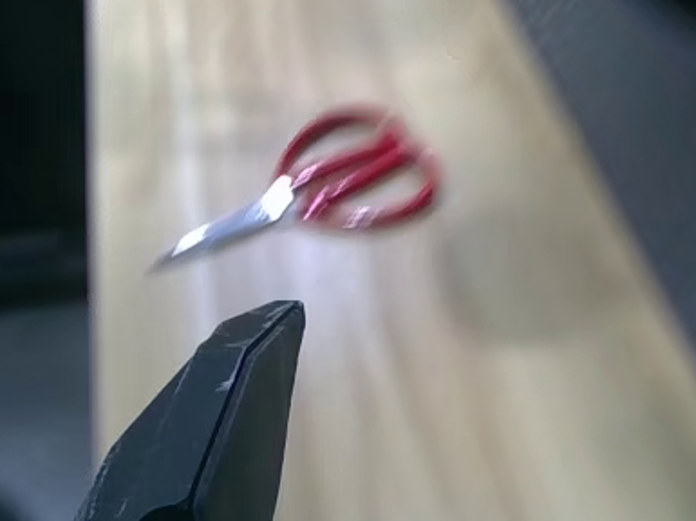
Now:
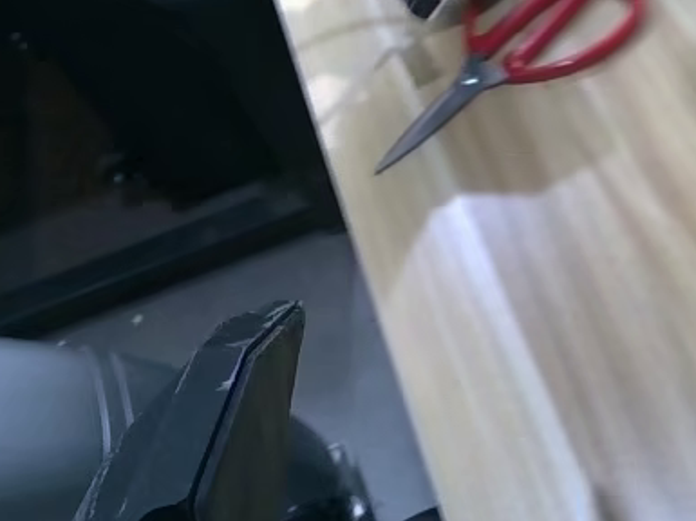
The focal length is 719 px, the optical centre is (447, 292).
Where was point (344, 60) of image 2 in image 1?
[143, 160]
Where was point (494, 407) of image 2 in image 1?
hidden
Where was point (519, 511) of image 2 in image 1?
out of view
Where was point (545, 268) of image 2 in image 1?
hidden
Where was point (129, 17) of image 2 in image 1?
out of view
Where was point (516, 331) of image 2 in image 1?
hidden
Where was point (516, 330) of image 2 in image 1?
hidden
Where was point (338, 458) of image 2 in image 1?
out of view
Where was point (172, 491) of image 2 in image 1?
on the gripper
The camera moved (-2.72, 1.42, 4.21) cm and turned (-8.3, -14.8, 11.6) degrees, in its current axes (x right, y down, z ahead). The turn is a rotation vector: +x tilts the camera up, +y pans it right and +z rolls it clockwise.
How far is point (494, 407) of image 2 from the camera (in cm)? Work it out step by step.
Match in image 1: hidden, so can't triangulate
Depth by eye ≈ 27.5 cm
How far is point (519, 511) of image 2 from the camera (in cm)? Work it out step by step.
Match in image 1: out of view, so can't triangulate
Depth by eye ≈ 25.7 cm
